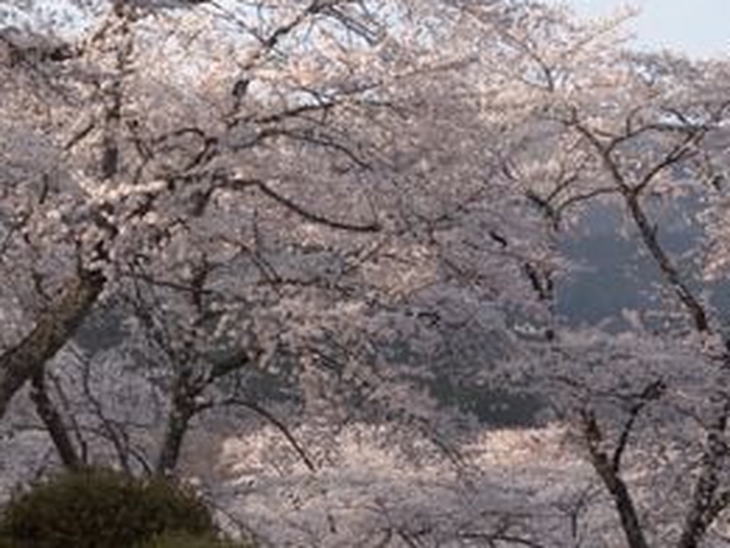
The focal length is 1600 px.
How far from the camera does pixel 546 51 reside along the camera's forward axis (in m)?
19.8

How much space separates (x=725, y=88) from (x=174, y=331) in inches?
284

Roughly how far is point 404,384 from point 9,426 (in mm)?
15478

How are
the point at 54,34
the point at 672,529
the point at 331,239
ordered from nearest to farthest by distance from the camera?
the point at 54,34 < the point at 331,239 < the point at 672,529

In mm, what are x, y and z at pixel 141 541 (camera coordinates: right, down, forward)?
(-1890, 2245, 13521)

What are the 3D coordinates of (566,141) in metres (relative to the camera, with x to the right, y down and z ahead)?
(2.42, -1.62, 19.58)

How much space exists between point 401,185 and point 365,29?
1612 millimetres

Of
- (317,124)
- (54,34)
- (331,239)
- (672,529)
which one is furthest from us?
(672,529)

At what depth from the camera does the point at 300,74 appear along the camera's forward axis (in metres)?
15.4

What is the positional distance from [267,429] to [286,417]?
8.22 metres

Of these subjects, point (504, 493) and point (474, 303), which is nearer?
point (474, 303)

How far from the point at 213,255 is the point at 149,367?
1068 cm

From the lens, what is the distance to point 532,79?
1967 centimetres

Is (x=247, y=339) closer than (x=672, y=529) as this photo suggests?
Yes

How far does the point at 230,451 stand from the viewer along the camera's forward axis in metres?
35.7

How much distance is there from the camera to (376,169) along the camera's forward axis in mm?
15996

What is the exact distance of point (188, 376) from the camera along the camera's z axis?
19870 millimetres

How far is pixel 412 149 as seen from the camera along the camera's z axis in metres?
16.3

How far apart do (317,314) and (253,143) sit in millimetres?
2234

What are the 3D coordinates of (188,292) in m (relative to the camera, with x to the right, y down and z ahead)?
(-2.16, 0.22, 19.50)

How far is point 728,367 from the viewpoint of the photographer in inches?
697

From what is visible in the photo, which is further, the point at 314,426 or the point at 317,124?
the point at 314,426

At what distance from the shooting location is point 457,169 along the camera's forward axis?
55.6 ft
